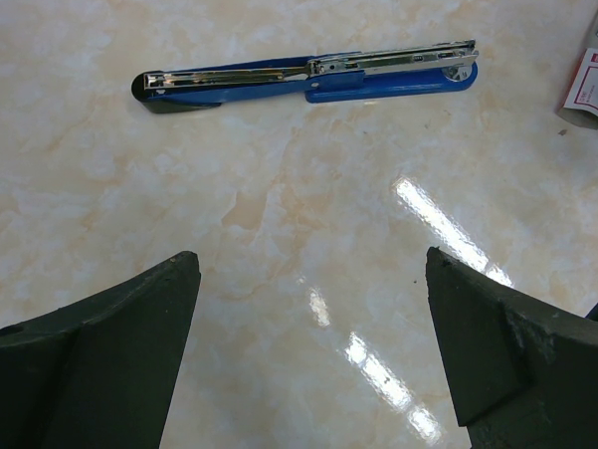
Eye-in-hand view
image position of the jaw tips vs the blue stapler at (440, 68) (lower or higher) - lower
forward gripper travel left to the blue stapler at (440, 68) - 223 millimeters
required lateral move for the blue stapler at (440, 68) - right
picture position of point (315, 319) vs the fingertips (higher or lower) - lower
